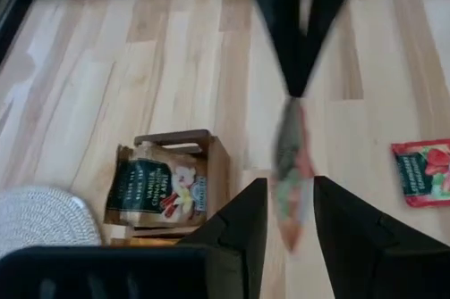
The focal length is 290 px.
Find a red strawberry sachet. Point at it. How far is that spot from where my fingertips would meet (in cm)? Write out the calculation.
Where the fingertips would meet: pixel (292, 191), depth ~ 11.0 cm
Red strawberry sachet: pixel (439, 173), depth ~ 27.1 cm
Forward = object depth - fingertip depth = 27.1 - 11.0 = 16.1 cm
Right of the fingertips ~ 15.4 cm
Down from the fingertips ~ 1.1 cm
Straight-line distance = sqrt(forward**2 + right**2 + down**2) = sqrt(16.1**2 + 15.4**2 + 1.1**2) = 22.3 cm
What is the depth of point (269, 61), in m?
0.356
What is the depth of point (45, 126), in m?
0.353
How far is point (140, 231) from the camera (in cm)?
21.9
